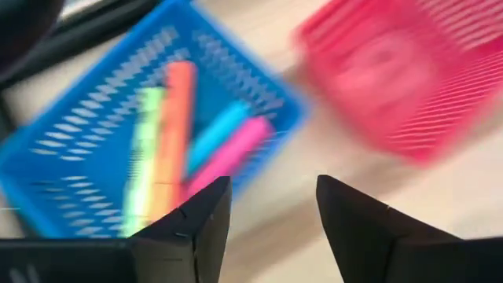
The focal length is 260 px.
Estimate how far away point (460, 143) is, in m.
0.211
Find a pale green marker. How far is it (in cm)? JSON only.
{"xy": [145, 134], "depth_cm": 17.3}
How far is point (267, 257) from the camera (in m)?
0.193
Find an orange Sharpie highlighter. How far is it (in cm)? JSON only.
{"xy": [175, 123], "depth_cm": 17.5}
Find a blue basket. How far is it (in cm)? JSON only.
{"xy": [65, 154], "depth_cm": 17.7}
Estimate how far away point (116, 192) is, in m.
0.189
